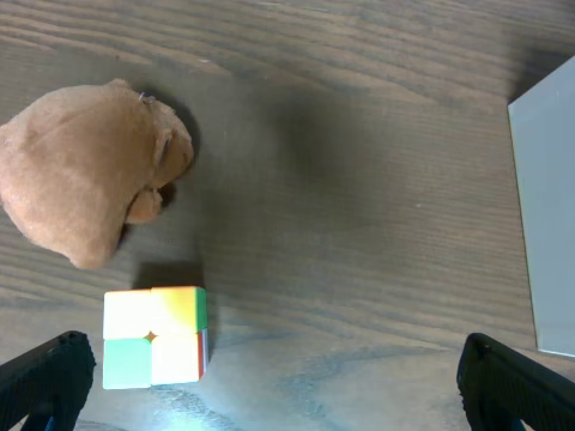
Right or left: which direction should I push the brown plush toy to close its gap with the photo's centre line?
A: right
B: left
A
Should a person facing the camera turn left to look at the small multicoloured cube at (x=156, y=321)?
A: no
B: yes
A
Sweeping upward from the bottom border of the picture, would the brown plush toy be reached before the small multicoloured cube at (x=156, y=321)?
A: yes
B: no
B
